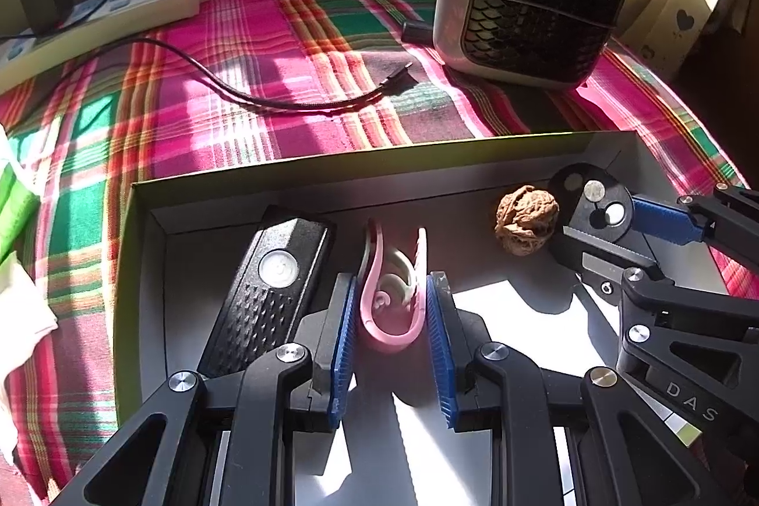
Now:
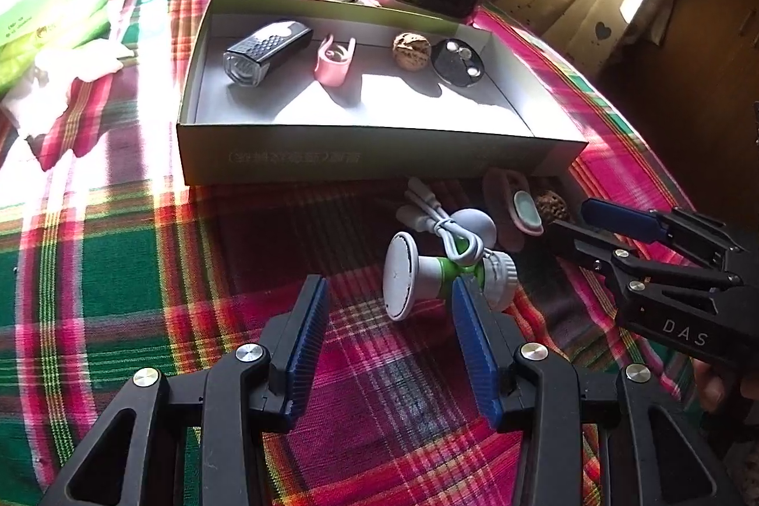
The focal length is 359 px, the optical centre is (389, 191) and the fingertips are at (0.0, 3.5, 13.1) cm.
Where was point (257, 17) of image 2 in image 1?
[234, 200]
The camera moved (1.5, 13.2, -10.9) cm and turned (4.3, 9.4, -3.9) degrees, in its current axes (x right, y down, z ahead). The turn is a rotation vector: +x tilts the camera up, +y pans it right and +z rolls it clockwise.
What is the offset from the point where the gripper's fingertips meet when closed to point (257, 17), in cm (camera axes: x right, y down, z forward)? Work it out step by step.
Same point in image 1: (234, 200)
Lens distortion: too large to triangulate
Depth by eye: about 22.2 cm
Right of the camera: about -9.4 cm
Down from the camera: about -12.5 cm
Offset = (right, down, depth) - fingertips = (-9.4, -12.5, 22.2) - (0.0, 3.5, 13.1) = (-9.4, -16.0, 9.1) cm
Between the fingers? no
